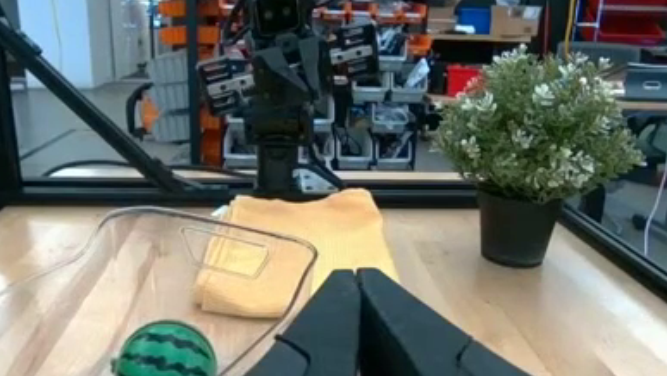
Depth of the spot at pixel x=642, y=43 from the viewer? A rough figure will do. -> Looks like 375 centimeters.
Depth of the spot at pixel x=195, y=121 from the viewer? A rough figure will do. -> Looks like 250 centimeters.
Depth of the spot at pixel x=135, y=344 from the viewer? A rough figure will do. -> Looks like 33 centimeters.
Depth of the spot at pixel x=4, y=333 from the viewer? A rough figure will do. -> Looks like 43 centimeters.
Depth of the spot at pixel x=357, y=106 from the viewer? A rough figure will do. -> Looks like 225 centimeters.
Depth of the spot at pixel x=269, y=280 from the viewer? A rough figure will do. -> Looks like 51 centimeters.
